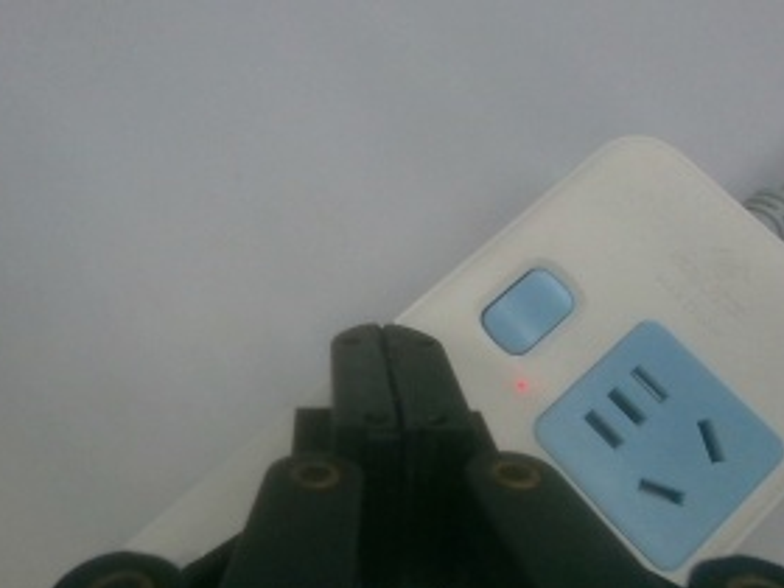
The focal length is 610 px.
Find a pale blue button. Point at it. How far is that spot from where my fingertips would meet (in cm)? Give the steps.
Where the fingertips would meet: at (374, 382), depth ≈ 11.2 cm
Pale blue button: at (527, 312), depth ≈ 11.7 cm
Ahead = object depth - fingertip depth = 11.7 - 11.2 = 0.5 cm
Right of the fingertips ≈ 3.0 cm
Down from the fingertips ≈ -1.3 cm
Straight-line distance = √(ahead² + right² + down²) = √(0.5² + 3.0² + (-1.3)²) = 3.3 cm
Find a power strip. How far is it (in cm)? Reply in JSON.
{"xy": [670, 362], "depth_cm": 11.4}
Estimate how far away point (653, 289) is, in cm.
11.9
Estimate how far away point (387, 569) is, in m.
0.08
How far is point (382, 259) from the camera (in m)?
0.15
